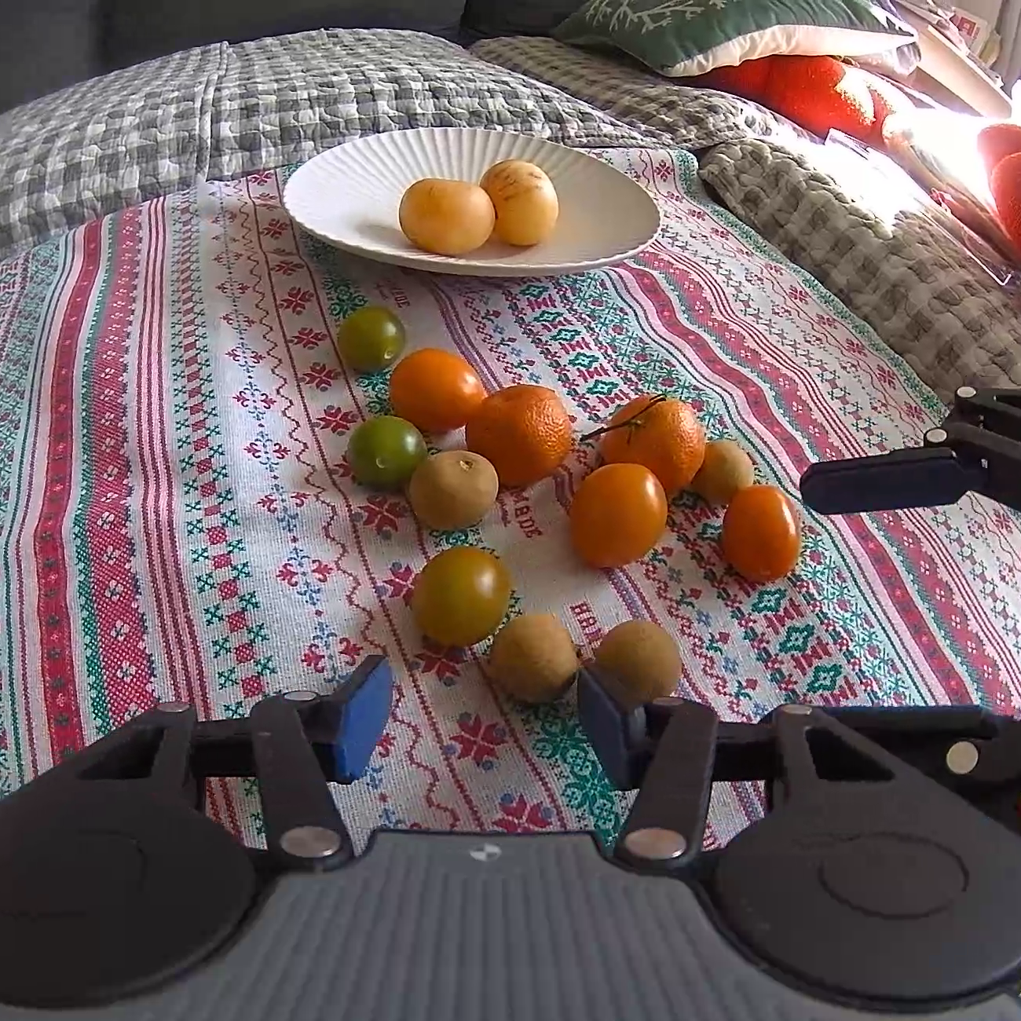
The direction from the plate at x=342, y=196 to the tangerine at x=521, y=426 in the image: down or up?
down
From this view, does the tangerine at x=521, y=426 appear narrower than 20 mm?
no
which direction does the plate at x=342, y=196 need to be dragged to reach the tangerine at x=521, y=426, right or left?
right
relative to the camera, is the plate at x=342, y=196 farther or closer than the green tomato at x=386, y=448?
farther
Moving the tangerine at x=521, y=426 so it sits at the plate at x=342, y=196: farther from the camera, or closer to the camera?
farther
Vertically in the frame, which direction is the green tomato at x=386, y=448 from the plate at x=342, y=196: down or up?
down
